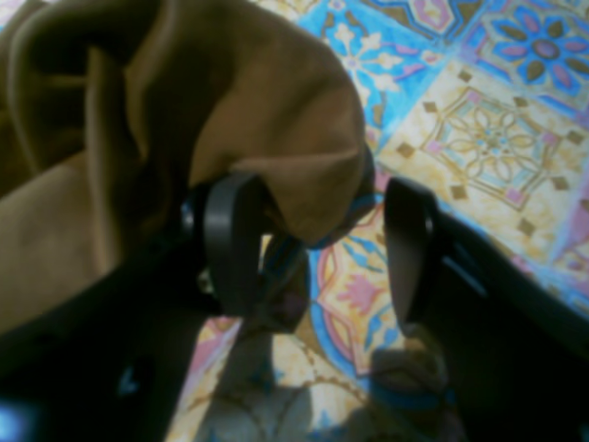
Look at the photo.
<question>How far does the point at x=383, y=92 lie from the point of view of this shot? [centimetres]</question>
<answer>Maybe 18.2 centimetres.</answer>
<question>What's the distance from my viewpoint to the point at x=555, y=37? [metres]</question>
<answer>It's roughly 0.202 metres from the lens.</answer>
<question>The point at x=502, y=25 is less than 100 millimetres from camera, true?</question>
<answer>no</answer>
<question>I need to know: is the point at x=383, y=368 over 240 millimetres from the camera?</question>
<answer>no</answer>
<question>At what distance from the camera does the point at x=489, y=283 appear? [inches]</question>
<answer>That's 2.6 inches.</answer>
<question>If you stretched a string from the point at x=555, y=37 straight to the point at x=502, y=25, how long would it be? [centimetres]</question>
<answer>About 3.4 centimetres apart.</answer>
